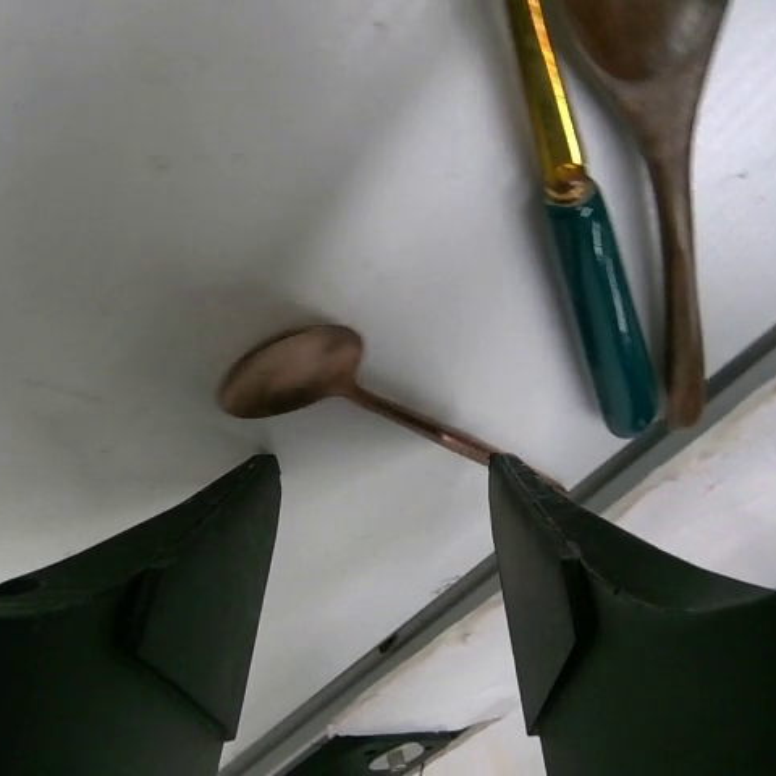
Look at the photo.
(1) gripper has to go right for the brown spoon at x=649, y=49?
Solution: yes
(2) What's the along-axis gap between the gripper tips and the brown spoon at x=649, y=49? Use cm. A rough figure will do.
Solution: Around 2 centimetres forward.
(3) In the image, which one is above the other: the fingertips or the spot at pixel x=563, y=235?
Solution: The spot at pixel x=563, y=235 appears above the fingertips in the image.
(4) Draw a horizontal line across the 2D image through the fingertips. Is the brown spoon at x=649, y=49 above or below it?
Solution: In the 2D image, the brown spoon at x=649, y=49 is above the fingertips.
